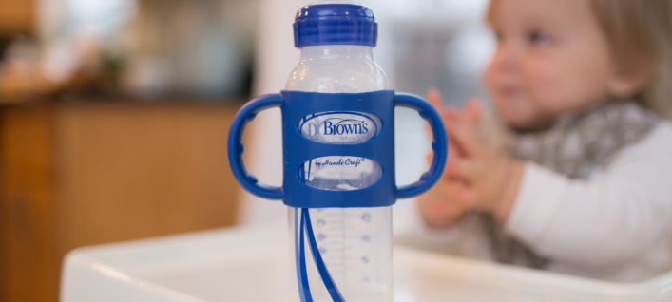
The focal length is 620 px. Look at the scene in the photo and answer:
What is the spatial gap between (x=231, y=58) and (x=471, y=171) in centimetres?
186

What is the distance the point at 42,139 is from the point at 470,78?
1.36 meters

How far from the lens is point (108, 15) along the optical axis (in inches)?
137

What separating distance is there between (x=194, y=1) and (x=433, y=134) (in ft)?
7.35

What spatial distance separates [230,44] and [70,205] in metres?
0.86

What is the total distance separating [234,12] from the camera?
2.38 metres

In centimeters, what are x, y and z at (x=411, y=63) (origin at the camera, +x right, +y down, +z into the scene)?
(25, -29, 203)

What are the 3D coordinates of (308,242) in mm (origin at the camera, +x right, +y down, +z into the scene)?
(-18, 59, 397)

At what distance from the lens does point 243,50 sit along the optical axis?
7.76 ft

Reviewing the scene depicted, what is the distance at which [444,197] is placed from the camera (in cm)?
75

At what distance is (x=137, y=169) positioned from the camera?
2028mm

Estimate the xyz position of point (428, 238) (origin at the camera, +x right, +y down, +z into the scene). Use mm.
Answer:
(122, 116, 823)

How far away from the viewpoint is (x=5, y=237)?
2.37 m

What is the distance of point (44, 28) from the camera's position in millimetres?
3844

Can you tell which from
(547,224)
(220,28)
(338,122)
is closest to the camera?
(338,122)

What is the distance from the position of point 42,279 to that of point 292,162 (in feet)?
6.16

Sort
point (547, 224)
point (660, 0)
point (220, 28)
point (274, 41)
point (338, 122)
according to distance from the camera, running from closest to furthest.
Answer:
point (338, 122), point (547, 224), point (660, 0), point (274, 41), point (220, 28)

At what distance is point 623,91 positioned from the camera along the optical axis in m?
0.78

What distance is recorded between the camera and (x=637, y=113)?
0.74 meters

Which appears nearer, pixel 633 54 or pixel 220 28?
pixel 633 54

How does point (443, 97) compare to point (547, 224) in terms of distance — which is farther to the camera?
point (443, 97)

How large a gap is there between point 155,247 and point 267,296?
193 millimetres

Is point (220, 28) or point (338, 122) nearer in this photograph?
point (338, 122)
